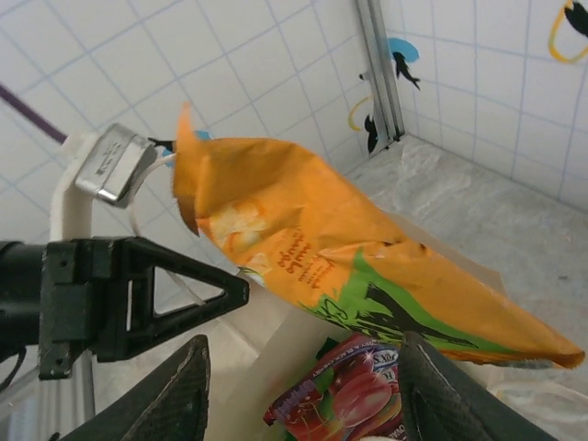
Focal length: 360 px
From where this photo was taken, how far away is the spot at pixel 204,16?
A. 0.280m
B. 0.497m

B. 0.497m

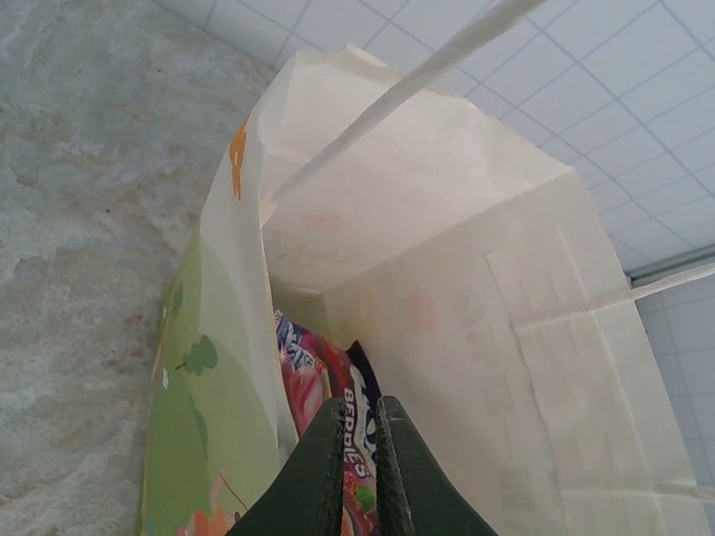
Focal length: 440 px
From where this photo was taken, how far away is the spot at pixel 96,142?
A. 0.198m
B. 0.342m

B. 0.342m

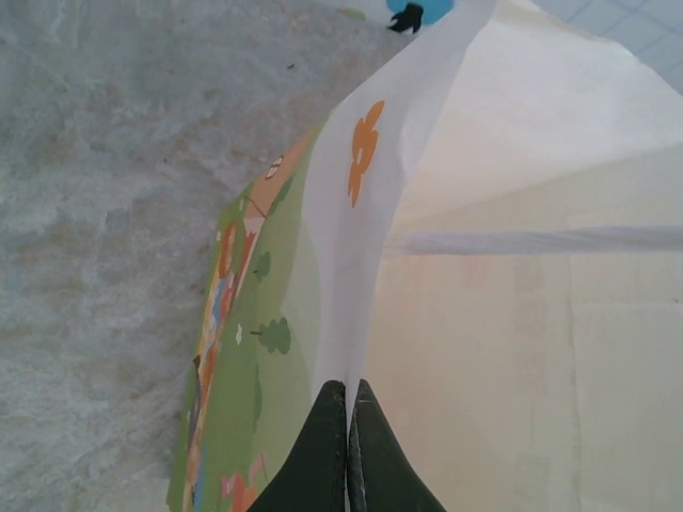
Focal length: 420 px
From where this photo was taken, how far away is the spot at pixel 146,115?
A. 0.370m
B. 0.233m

A. 0.370m

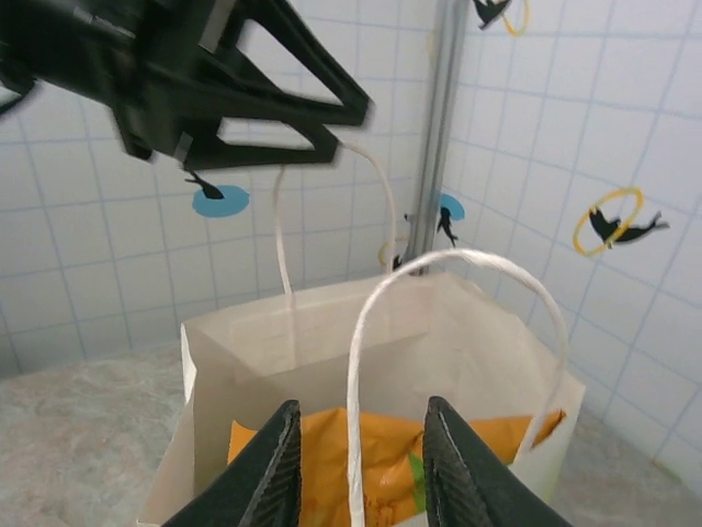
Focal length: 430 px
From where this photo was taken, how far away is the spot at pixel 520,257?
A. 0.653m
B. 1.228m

A. 0.653m

